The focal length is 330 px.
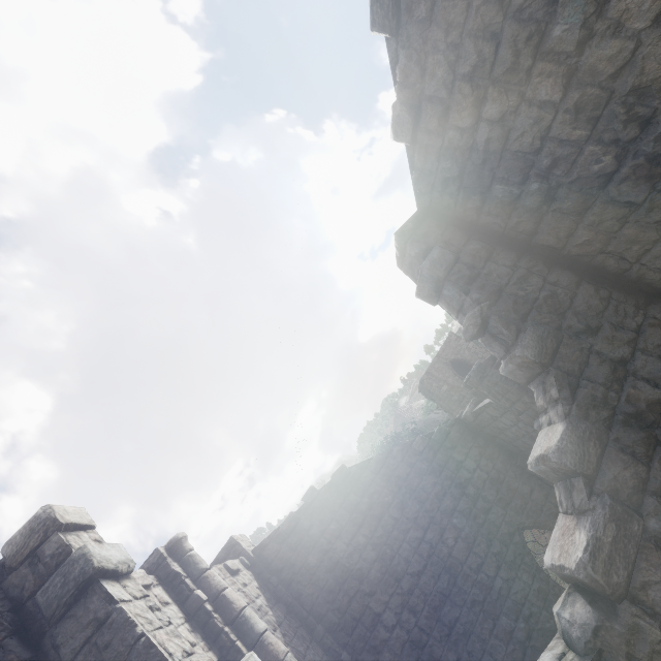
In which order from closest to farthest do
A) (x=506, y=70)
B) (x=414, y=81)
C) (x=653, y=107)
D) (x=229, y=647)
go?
(x=653, y=107)
(x=506, y=70)
(x=414, y=81)
(x=229, y=647)

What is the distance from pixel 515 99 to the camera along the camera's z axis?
4.37 meters

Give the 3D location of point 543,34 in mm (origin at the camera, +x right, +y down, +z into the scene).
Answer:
(2433, -3375, 3770)

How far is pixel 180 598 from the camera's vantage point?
23.4ft

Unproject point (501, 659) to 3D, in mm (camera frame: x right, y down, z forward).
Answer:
(5059, 9735, 9781)

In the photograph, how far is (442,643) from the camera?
33.1ft

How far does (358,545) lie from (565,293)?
10.6 metres

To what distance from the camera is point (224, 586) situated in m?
7.59

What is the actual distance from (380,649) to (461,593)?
302cm

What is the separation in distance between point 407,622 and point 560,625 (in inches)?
357

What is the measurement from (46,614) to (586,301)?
8.39 m

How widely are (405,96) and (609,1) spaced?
2.52m

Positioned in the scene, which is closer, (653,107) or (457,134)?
(653,107)

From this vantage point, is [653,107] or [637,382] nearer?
[653,107]

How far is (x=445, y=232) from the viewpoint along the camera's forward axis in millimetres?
6305

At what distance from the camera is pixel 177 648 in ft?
12.8

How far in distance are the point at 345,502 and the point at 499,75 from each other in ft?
41.8

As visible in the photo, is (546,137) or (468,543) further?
(468,543)

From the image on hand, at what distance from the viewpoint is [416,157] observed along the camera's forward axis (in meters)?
5.86

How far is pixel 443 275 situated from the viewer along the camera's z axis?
18.8 ft

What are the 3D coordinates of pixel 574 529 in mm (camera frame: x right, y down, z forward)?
(2888, 2351, 3908)

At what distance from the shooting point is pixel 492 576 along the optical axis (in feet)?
35.2

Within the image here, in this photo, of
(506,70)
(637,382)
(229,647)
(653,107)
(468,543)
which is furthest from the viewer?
(468,543)
